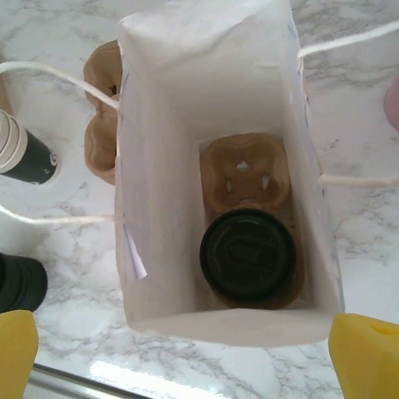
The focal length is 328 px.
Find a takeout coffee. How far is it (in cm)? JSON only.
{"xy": [248, 255], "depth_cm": 29.2}
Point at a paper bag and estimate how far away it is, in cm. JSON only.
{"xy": [165, 100], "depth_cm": 30.8}
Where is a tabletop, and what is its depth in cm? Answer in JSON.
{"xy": [381, 249], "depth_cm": 38.3}
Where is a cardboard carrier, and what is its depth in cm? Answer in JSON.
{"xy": [247, 171], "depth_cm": 44.8}
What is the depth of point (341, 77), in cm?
45.0
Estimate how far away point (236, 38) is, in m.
0.261
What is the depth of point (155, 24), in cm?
24.0
